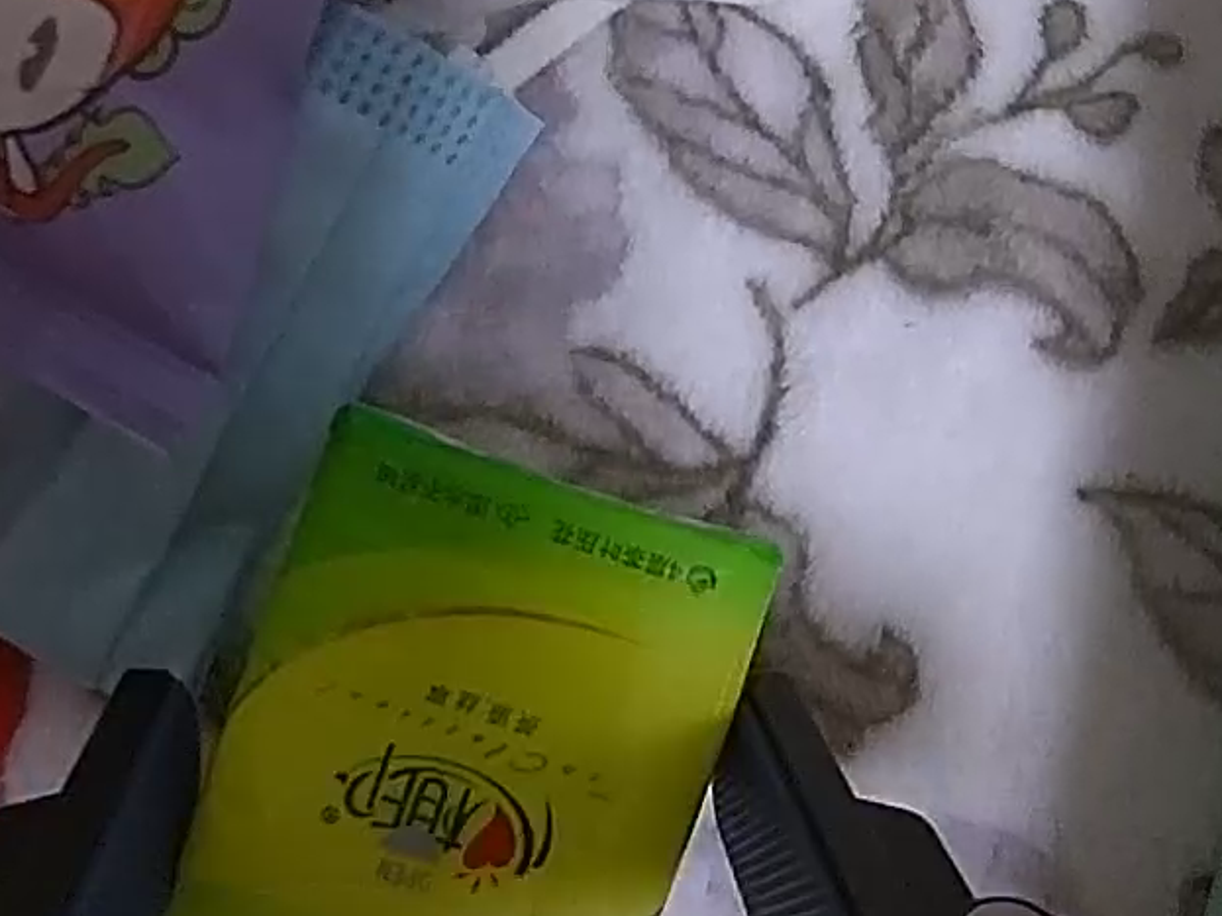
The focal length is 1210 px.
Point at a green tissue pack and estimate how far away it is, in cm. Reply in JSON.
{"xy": [491, 683], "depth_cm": 11.0}
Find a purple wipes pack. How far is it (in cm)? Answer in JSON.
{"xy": [65, 91], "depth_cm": 10.8}
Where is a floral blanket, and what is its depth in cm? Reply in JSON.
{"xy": [915, 267], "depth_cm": 13.9}
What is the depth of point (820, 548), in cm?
13.4
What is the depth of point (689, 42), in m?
0.16
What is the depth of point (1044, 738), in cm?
12.0
